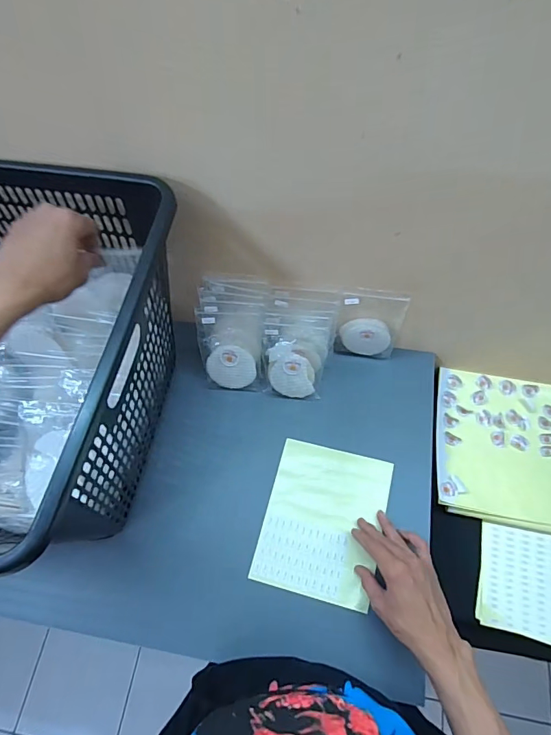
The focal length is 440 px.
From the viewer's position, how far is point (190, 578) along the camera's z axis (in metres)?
0.633

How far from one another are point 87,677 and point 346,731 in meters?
1.560

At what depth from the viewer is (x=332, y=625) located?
23.37 inches

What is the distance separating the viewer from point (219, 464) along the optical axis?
2.218 feet

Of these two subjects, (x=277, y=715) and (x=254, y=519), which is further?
(x=254, y=519)

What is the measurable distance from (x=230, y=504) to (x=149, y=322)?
31.1 centimetres

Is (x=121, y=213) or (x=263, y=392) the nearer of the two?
(x=121, y=213)

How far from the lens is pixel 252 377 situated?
695 millimetres

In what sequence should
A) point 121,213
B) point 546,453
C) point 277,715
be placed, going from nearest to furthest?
point 277,715, point 121,213, point 546,453

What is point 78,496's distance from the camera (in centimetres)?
40.9

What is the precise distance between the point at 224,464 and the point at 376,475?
9.16 inches

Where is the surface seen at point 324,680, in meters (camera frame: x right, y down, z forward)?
(0.055, 0.350, 0.465)

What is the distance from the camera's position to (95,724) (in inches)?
55.54

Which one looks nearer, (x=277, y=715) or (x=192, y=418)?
(x=277, y=715)

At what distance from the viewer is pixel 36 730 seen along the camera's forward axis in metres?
1.292

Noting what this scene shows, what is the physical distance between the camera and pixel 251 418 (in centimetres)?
69.9

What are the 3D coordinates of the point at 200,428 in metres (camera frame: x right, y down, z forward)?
(-0.119, 0.100, 0.688)

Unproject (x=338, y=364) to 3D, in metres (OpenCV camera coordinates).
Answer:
(0.105, -0.002, 0.733)

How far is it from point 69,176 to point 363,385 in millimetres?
499

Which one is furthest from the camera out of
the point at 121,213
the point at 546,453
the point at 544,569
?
the point at 546,453

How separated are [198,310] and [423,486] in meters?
0.422

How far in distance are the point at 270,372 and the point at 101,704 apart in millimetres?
1516

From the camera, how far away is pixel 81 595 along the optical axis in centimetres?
59.5
